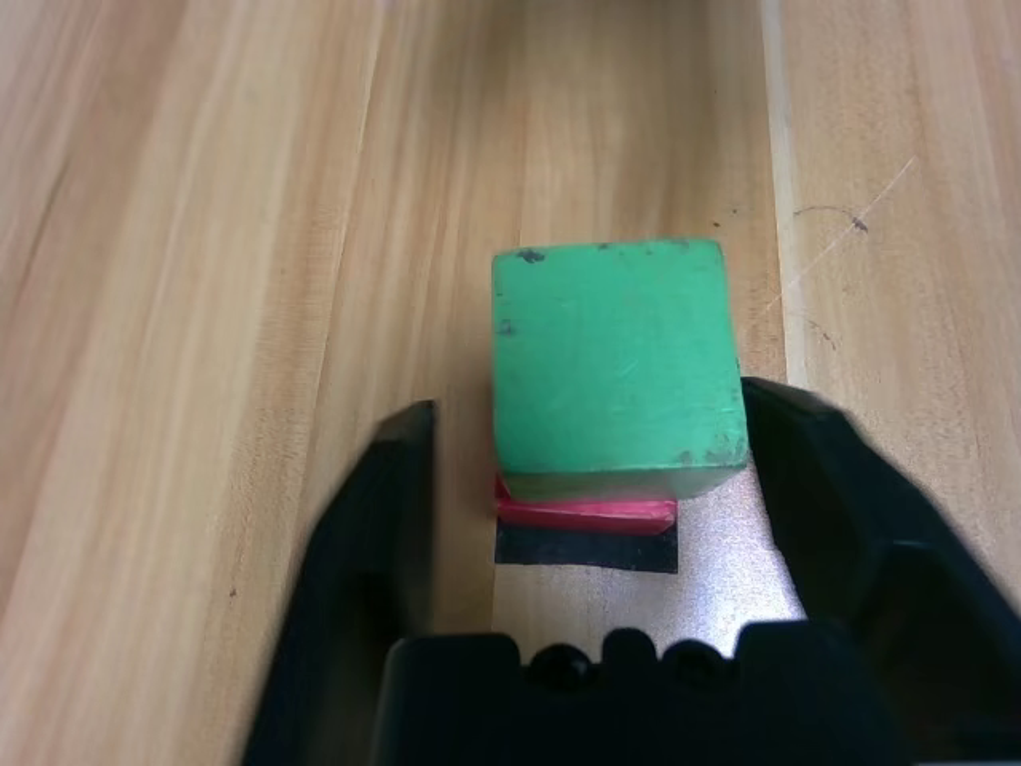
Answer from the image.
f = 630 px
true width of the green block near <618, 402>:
4.1 centimeters
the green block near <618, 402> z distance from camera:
10.4 centimeters
